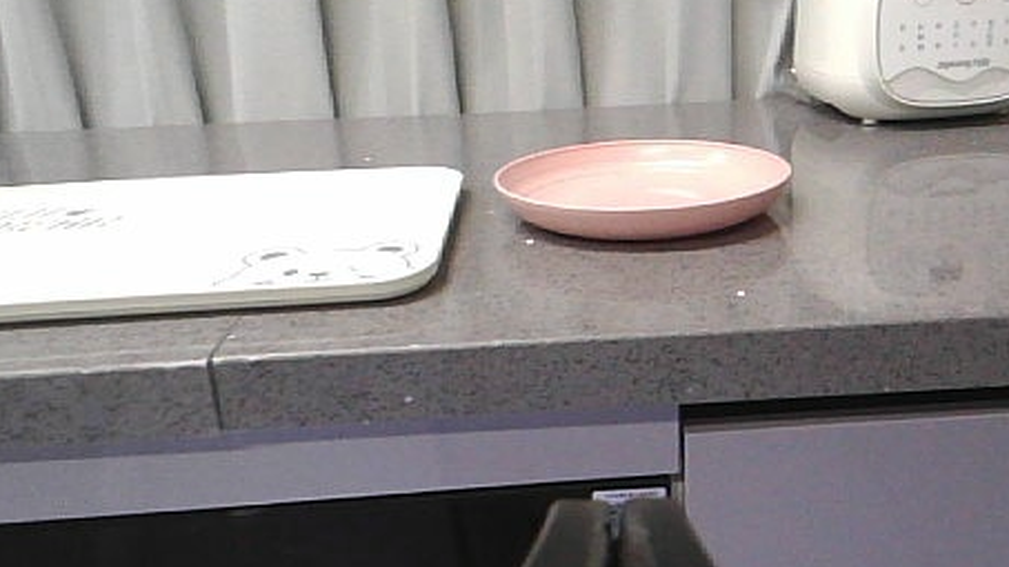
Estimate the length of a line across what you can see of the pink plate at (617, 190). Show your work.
True size ~ 19.1 cm
Edges: (498, 190), (781, 190)
Apparent size = 781 - 498 = 283 px
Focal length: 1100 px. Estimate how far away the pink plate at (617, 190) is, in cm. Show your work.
Distance = focal length * true size / apparent size = 1100 * 19.1 / 283 = 74.2 cm
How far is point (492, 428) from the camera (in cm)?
57.1
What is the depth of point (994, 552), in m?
0.612
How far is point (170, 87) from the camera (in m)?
1.118
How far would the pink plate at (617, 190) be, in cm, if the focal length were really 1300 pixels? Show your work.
Distance = focal length * true size / apparent size = 1300 * 19.1 / 283 = 87.7 cm
